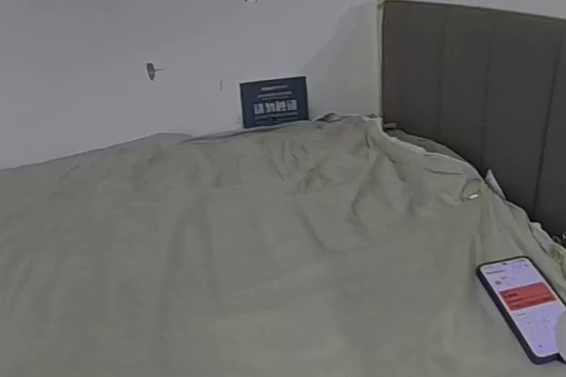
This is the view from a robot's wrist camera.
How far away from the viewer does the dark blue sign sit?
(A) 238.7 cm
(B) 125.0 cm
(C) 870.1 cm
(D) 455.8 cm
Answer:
(B)
